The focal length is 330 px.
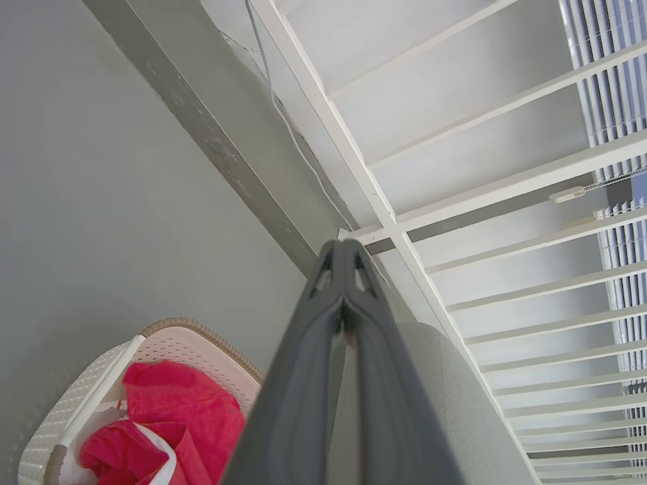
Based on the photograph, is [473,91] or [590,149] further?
[473,91]

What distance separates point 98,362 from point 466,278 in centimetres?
108.5

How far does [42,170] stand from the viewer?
44.1 centimetres

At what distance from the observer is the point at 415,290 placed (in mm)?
1311

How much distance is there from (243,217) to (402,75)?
58.2 cm

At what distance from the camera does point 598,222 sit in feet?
2.689

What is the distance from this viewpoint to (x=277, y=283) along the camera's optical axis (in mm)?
793

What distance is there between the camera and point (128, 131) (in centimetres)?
57.2

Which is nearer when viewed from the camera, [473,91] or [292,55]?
[292,55]

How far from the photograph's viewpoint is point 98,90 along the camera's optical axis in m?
0.545

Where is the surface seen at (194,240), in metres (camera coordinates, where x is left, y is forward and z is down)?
(0.243, 0.628, -0.005)

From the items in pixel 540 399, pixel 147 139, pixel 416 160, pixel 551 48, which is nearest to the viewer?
pixel 147 139

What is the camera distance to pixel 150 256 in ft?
1.781

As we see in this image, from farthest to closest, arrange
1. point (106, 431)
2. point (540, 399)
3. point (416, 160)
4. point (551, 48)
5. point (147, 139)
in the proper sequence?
1. point (540, 399)
2. point (416, 160)
3. point (551, 48)
4. point (147, 139)
5. point (106, 431)

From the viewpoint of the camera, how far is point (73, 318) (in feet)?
1.399

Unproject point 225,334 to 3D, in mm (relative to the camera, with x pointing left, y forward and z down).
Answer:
(182, 623, 171)

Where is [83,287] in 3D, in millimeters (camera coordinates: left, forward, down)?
(325, 446, 61)

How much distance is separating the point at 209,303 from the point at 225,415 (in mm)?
214

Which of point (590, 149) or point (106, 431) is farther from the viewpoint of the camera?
point (590, 149)

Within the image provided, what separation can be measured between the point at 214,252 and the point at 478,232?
0.850 metres

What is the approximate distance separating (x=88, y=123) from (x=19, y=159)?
12.7cm

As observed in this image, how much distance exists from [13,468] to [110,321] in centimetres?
18.4

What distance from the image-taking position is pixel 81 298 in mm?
440
